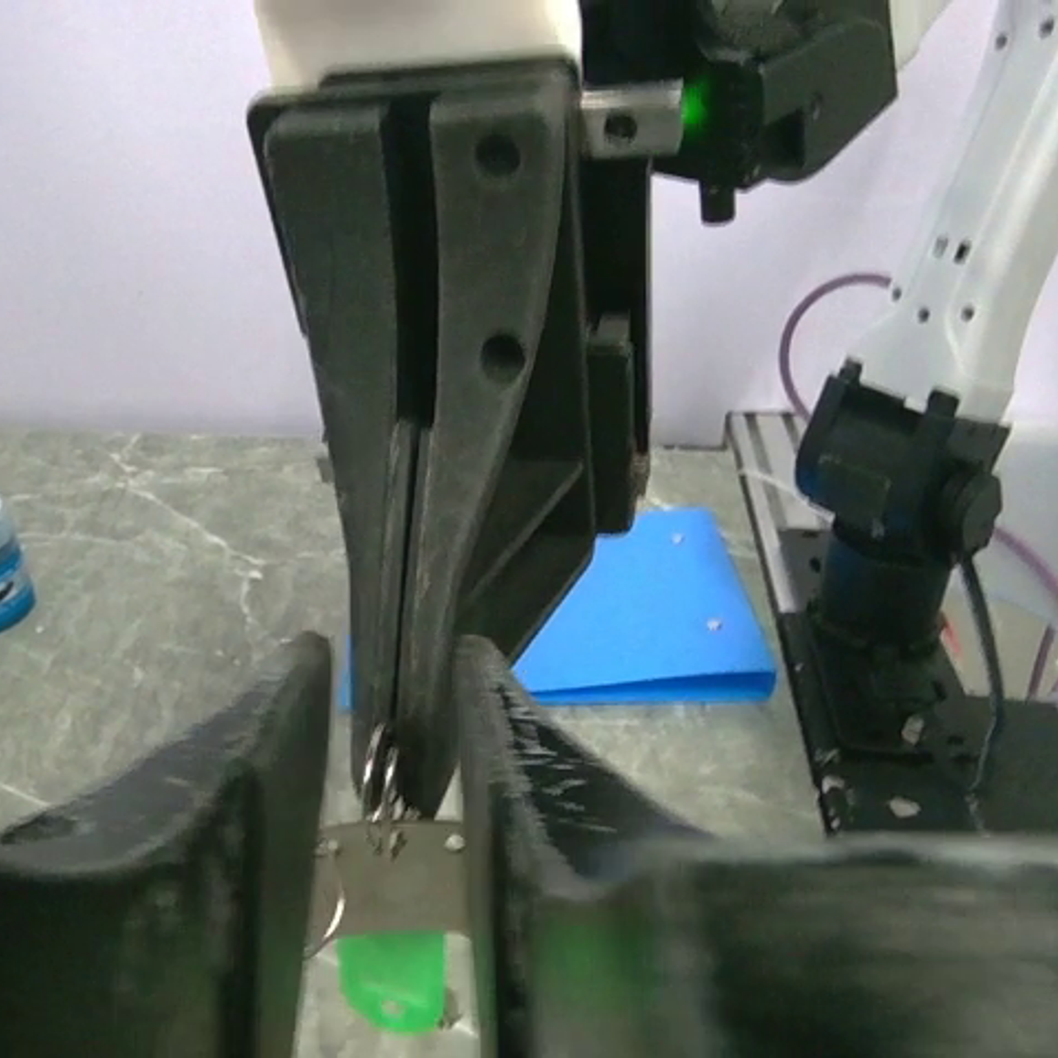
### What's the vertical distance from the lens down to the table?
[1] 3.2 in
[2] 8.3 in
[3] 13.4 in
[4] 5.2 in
[3] 13.4 in

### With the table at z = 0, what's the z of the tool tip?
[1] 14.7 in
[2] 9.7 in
[2] 9.7 in

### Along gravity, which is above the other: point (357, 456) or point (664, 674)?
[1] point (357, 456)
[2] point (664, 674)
[1] point (357, 456)

